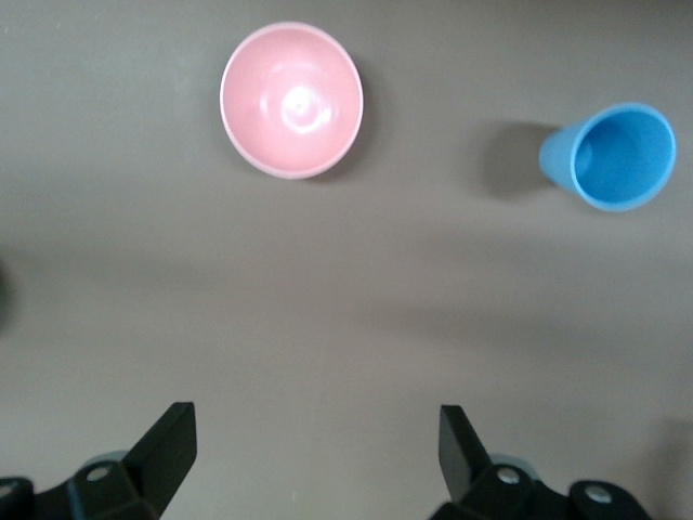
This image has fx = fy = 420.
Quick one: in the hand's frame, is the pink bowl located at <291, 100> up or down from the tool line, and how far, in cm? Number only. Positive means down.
-19.4
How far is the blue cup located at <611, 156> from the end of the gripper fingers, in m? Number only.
0.402
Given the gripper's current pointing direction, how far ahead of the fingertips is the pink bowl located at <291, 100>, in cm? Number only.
29.2
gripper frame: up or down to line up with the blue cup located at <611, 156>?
up
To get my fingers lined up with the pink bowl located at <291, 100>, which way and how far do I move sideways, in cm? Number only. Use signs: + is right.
-4.6
